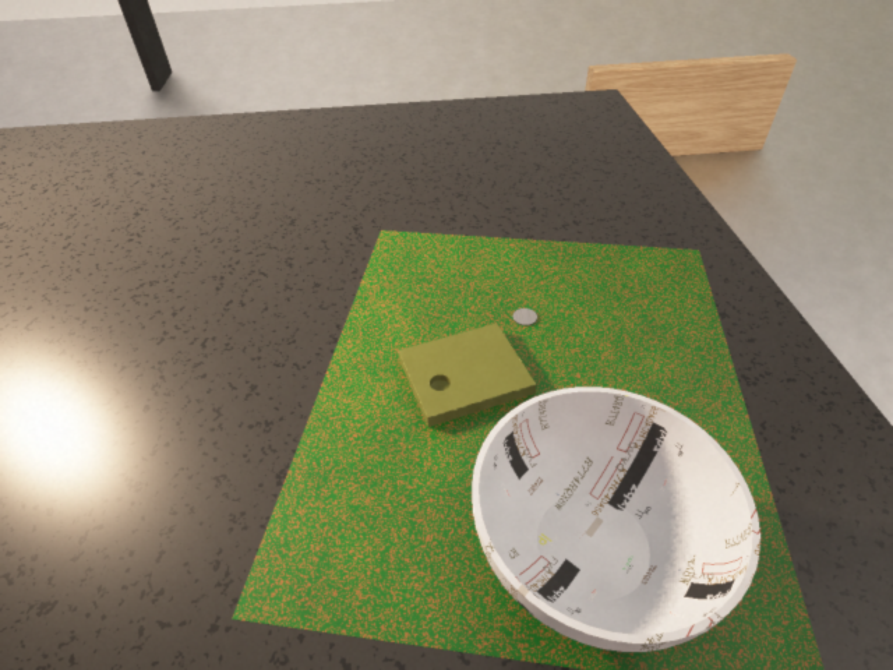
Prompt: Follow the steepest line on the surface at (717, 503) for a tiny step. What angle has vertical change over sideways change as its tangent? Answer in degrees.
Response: 69°

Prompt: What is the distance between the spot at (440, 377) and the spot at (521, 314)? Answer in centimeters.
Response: 11.1 cm

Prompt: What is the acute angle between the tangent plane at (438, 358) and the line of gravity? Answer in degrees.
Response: 90°

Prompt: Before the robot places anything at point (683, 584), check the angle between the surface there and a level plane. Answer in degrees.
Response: 43°

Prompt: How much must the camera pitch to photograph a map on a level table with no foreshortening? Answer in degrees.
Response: 46°

